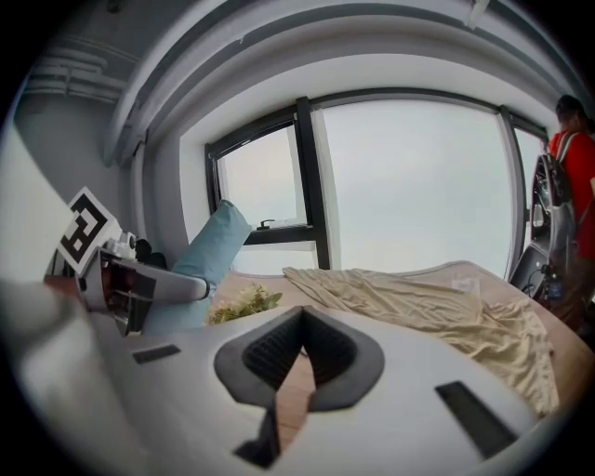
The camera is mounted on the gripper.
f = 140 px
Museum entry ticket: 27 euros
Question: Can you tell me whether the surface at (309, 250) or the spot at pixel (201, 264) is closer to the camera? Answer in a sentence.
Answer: The nearer one is the spot at pixel (201, 264).

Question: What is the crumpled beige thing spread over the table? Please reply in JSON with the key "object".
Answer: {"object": "cloth"}

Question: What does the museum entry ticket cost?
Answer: 27 euros

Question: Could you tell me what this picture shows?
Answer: It is a fisheye view from a gripper in a grey room, with a table holding a crumpled beige cloth and some greenery in front of large bright windows, and someone standing off to the right.

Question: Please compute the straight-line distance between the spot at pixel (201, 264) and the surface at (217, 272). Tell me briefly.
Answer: Best guess: 2.2 cm.

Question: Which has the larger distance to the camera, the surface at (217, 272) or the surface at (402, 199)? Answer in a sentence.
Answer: My answer is the surface at (402, 199).

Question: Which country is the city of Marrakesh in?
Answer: Morocco

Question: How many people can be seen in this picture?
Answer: There is one person in view.

